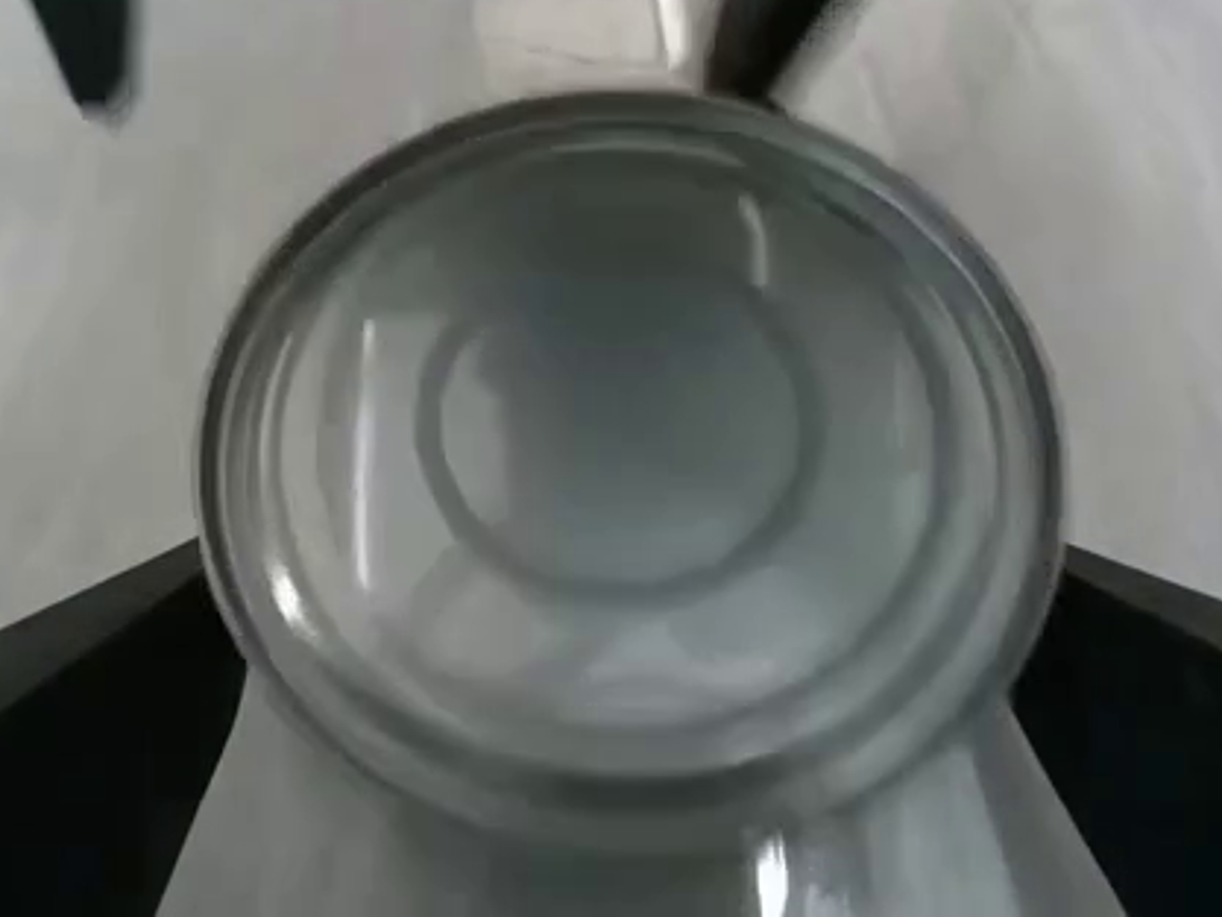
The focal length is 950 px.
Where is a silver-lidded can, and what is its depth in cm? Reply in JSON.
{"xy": [628, 467], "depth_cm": 9.2}
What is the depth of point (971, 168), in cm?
15.0
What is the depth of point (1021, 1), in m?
0.169
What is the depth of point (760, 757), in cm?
8.4
